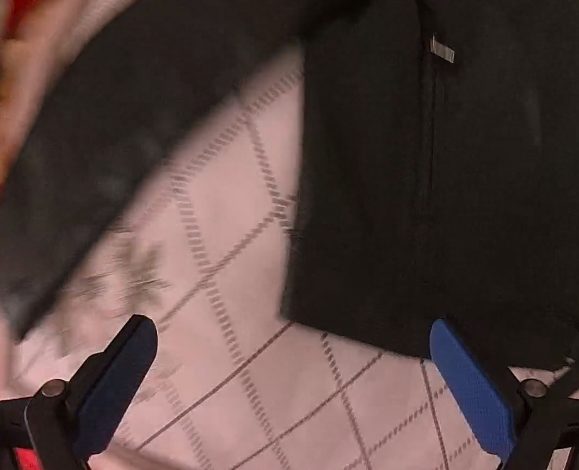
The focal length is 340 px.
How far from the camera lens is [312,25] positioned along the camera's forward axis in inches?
6.54

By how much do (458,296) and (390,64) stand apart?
0.441 feet

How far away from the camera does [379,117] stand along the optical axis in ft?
0.54

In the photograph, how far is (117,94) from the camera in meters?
0.17

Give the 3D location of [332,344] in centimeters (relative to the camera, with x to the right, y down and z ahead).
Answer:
(2.3, 6.0, 17.5)

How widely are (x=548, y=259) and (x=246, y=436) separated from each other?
216mm

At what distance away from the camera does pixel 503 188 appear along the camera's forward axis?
0.16 meters

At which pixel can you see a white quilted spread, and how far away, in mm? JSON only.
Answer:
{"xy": [289, 400], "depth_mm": 177}

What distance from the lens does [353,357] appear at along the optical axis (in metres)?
0.17

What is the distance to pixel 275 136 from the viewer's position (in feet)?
0.56

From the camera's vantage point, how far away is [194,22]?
0.546 feet

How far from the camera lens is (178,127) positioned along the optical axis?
0.17 m

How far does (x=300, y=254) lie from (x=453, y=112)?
11.7cm

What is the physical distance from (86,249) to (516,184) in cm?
25.9

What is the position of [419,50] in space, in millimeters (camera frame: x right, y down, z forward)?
(77, -107, 163)
